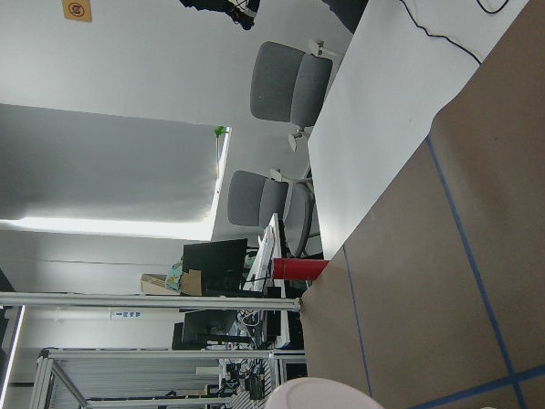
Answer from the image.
Q: Range to point [474, 180]? Use cm. Tell me briefly.
A: Around 60.8 centimeters.
Q: Can you measure point [523, 88] to point [533, 274]? Use cm. Tell me briefly.
A: Around 23.1 centimeters, point to point.
Q: Point [443, 346] vs point [523, 88]: is the first one nearer the camera? True or false?
A: false
Q: How far do you reckon point [530, 331] is from point [61, 359]? Use cm. Tell me briefly.
A: 170.6 centimeters or so.
Q: How far do you reckon point [98, 14] is from point [443, 346]? Use cm. Tell me briefly.
A: Roughly 262.4 centimeters in a straight line.
Q: farther from camera: point [61, 359] or point [530, 331]? Tell me briefly.
A: It's point [61, 359].
Q: How far does point [98, 14] lie from the point of view of this shot? Use cm. Tell me briefly.
A: About 249.6 centimeters.
Q: Depth of point [533, 274] from the viewer? Use cm. Tell me briefly.
A: Estimated at 49.8 centimeters.
